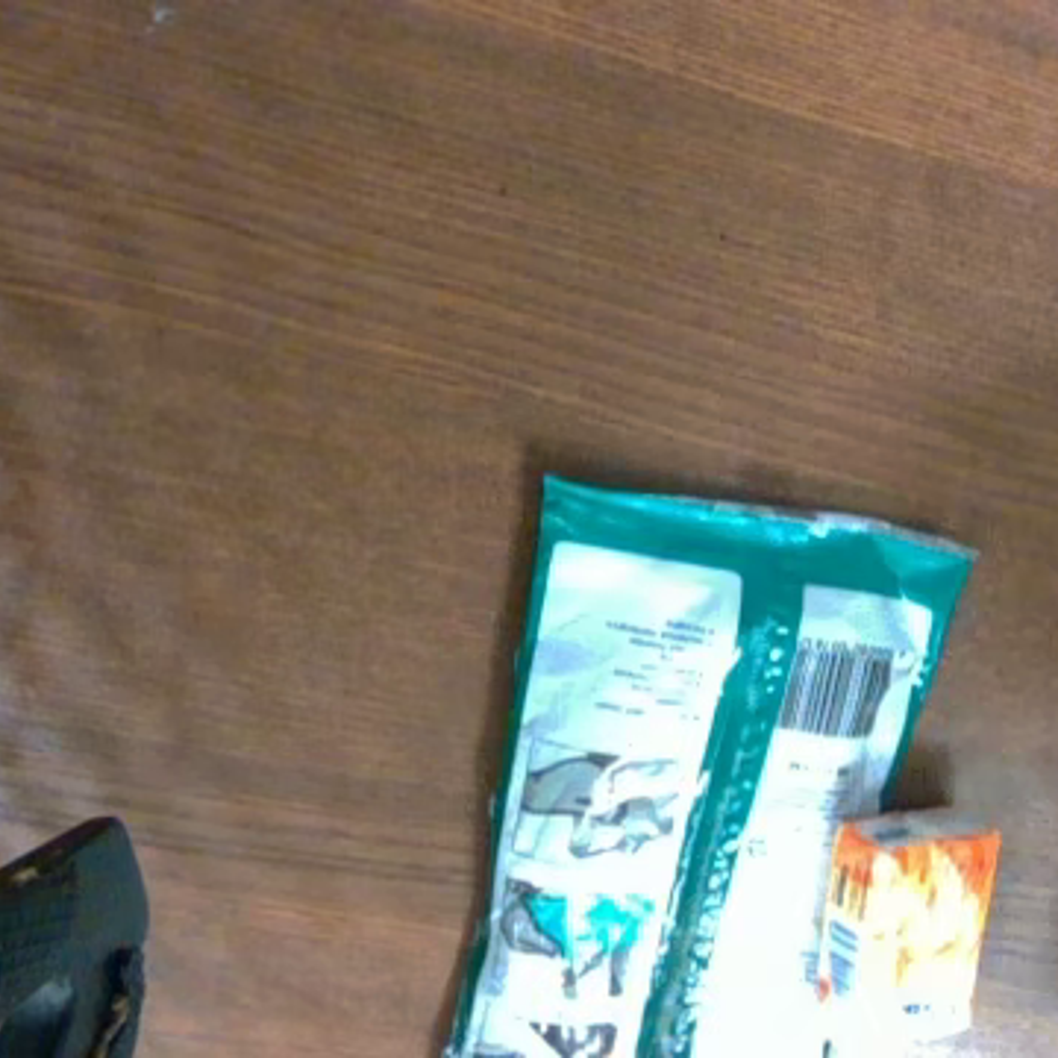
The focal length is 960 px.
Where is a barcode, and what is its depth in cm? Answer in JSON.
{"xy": [844, 671], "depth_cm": 30.7}
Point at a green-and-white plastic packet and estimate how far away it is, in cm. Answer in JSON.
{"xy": [733, 642], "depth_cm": 29.8}
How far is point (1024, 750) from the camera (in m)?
0.34
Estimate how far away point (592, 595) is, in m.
0.29
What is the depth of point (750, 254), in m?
0.30
